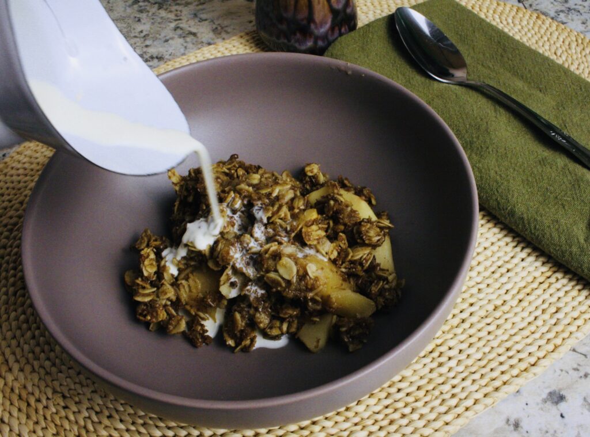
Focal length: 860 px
From the camera's viewpoint, is the surface at (x=555, y=208) closer in than the bowl rim seen at (x=294, y=395)? (yes/no) No.
How far away does the apple crisp seen at (x=268, y=261) sit from the point where this was shot in m? Digits only. 0.382
Is the surface at (x=586, y=291) farther from the camera than the surface at (x=428, y=26)? (yes/no) No.
